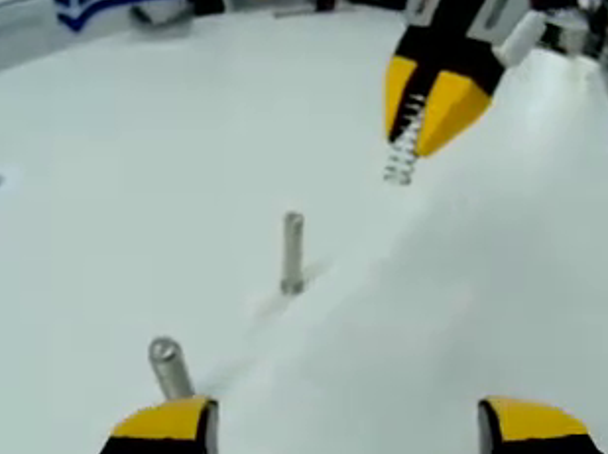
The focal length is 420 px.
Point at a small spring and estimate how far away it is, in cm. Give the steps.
Position in the image: (402, 158)
Edge pixels: (396, 184), (417, 94)
Apparent span = √((417 − 396)² + (184 − 94)²) = 92 px
Actual span ≈ 5.1 cm
Distance = focal length × actual span / apparent span = 420 × 5.1 / 92 = 23.3 cm
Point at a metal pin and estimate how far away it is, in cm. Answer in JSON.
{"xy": [166, 354], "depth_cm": 16.0}
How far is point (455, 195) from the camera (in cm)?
40.4
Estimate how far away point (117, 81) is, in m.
0.612
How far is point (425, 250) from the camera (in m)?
0.327
